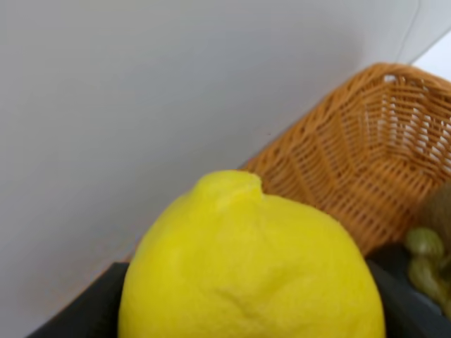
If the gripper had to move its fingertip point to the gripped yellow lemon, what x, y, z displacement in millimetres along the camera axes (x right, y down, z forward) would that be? (-2, -13, -46)
